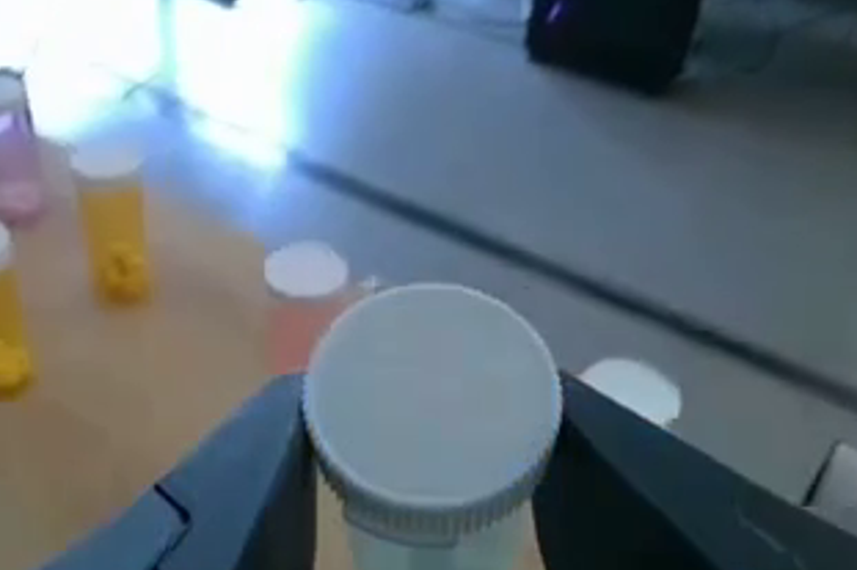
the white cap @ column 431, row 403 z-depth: 9.0 centimetres.
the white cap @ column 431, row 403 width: 2.6 centimetres.
